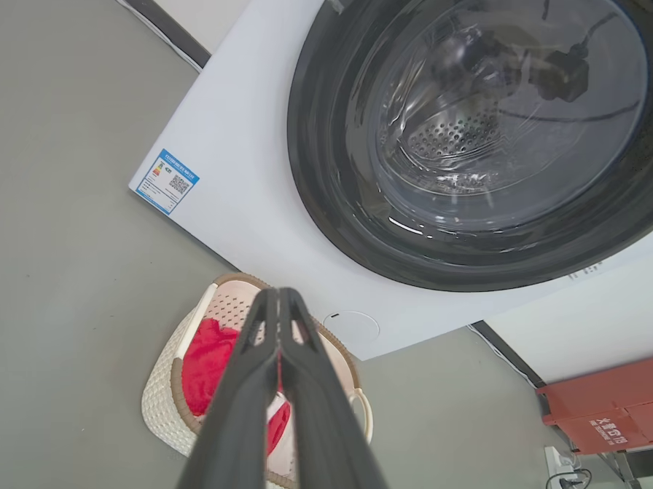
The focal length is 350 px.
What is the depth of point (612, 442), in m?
1.331
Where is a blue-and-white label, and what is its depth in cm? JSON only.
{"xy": [169, 180], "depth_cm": 57.2}
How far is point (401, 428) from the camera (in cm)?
78.5
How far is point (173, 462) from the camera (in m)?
0.455
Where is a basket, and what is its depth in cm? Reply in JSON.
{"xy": [230, 293], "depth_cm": 52.0}
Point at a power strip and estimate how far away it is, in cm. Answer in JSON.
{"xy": [557, 462], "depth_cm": 117.6}
